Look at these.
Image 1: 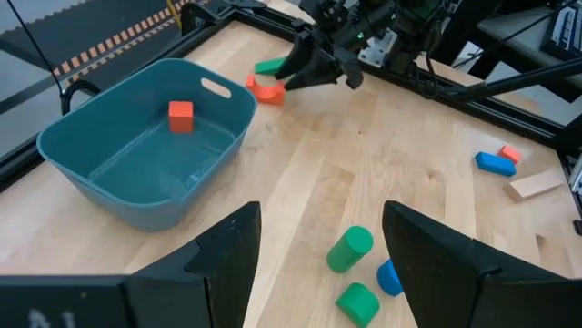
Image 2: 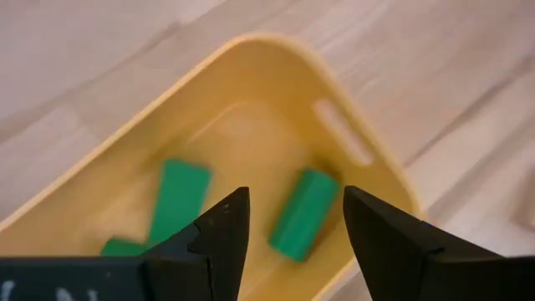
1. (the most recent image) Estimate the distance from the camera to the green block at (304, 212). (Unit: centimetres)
18.5cm
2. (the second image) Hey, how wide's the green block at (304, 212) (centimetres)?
3.0cm
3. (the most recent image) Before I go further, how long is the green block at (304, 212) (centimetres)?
6.4cm
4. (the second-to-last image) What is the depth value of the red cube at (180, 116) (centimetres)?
38.5cm
